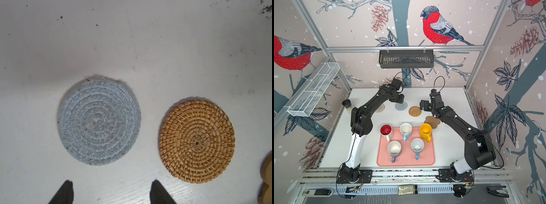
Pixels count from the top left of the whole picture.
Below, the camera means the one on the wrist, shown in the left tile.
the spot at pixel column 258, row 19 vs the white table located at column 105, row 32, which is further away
the spot at pixel column 258, row 19
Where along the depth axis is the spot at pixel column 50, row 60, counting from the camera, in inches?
6.8 in
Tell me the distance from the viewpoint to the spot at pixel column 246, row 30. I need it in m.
0.241 m
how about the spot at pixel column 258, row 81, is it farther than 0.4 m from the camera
no
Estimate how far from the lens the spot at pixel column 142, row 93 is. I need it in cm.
20.4 cm
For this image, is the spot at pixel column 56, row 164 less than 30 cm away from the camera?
yes
